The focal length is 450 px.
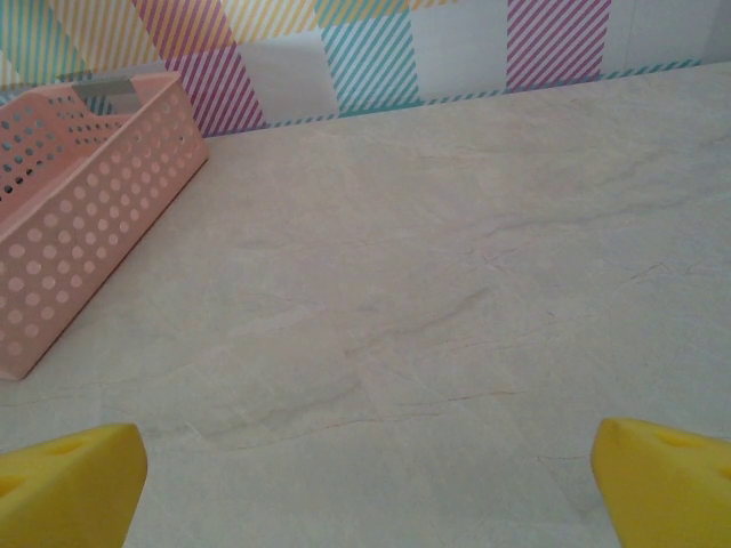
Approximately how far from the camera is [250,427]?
0.797 ft

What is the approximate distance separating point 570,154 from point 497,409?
22.3cm

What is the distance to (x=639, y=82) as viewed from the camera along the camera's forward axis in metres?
0.394

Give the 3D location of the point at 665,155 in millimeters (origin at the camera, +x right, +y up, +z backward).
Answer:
(221, 87, -322)

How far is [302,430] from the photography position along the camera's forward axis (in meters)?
0.236

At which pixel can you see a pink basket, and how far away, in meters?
(90, 218), 0.330 meters

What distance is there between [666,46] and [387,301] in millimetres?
376

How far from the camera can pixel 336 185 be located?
38.0cm

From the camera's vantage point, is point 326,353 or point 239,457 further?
point 326,353

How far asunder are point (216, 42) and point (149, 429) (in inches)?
14.99

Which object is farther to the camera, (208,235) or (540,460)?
(208,235)

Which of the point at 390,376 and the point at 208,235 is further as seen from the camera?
the point at 208,235

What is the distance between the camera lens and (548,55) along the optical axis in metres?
0.429

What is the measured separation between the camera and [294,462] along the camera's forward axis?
0.225 m

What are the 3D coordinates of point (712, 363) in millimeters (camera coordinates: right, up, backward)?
(170, -43, -215)

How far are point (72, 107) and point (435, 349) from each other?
45.2 cm

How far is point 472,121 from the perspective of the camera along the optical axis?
1.330ft

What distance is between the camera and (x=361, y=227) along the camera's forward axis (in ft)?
1.100
